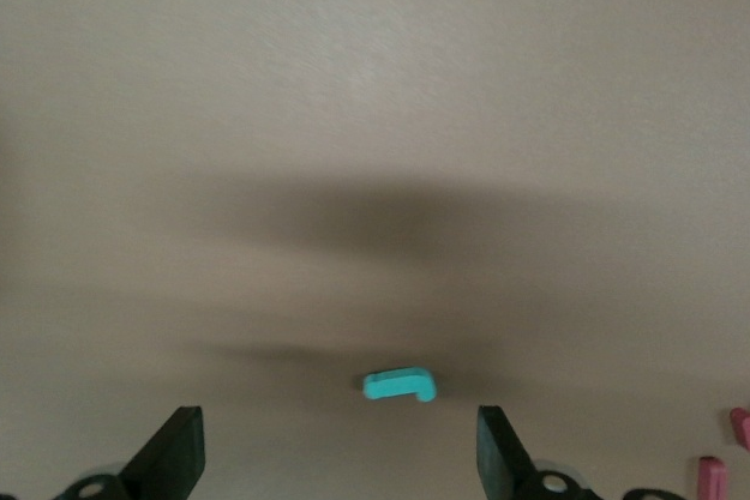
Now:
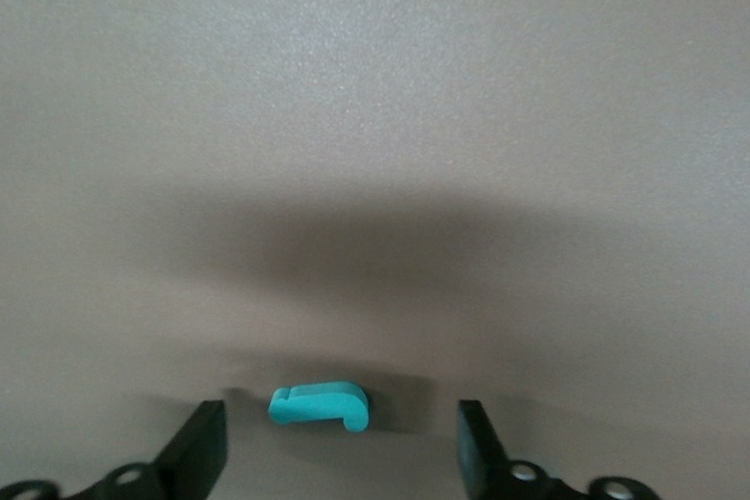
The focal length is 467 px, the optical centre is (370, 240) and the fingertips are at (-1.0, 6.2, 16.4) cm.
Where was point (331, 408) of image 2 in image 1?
[407, 386]
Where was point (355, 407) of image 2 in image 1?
[425, 384]
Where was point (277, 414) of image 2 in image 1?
[370, 392]
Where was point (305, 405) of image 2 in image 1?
[389, 386]
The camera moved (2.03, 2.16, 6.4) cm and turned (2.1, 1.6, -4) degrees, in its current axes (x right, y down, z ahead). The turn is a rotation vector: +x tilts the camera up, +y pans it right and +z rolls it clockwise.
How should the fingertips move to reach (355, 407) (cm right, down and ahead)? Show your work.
Same point in image 1: (425, 384)
Lens distortion: small
With the camera's turn undone = (425, 384) rotated by (-2.1, -1.6, 4) degrees = (402, 406)
Shift in x = 402 - 355 = 47 px
Pixels from centre = 402 - 370 = 32 px
Depth = (focal length × move right - pixels from centre × move ahead) / shift = (467 × 2.03 - 32 × 6.4) / 47 = (948.01 - 204.8) / 47 = 743.21 / 47 = 15.8 cm
Right of the camera = (x - centre x) × depth / focal length = (355 - 370) × 15.8 / 467 = -0.5 cm
Down from the camera = (y - centre y) × depth / focal length = (407 - 240) × 15.8 / 467 = 5.7 cm
Offset = (right, down, depth) - fingertips = (-0.5, 5.7, 15.8) - (-1.0, 6.2, 16.4) = (0.5, -0.5, -0.6) cm
Between the fingers? yes
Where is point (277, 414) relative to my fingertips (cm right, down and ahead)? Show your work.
Same point in image 1: (370, 392)
Lens distortion: small
With the camera's turn undone = (370, 392) rotated by (-2.1, -1.6, 4) degrees = (346, 410)
Shift in x = 346 - 277 = 69 px
Pixels from centre = 346 - 370 = -24 px
Depth = (focal length × move right - pixels from centre × move ahead) / shift = (467 × 2.03 - (-24) × 6.4) / 69 = (948.01 - (-153.6)) / 69 = 1101.61 / 69 = 16.0 cm
Right of the camera = (x - centre x) × depth / focal length = (277 - 370) × 16.0 / 467 = -3.2 cm
Down from the camera = (y - centre y) × depth / focal length = (414 - 240) × 16.0 / 467 = 6.0 cm
Offset = (right, down, depth) - fingertips = (-3.2, 6.0, 16.0) - (-1.0, 6.2, 16.4) = (-2.2, -0.2, -0.4) cm
Between the fingers? maybe
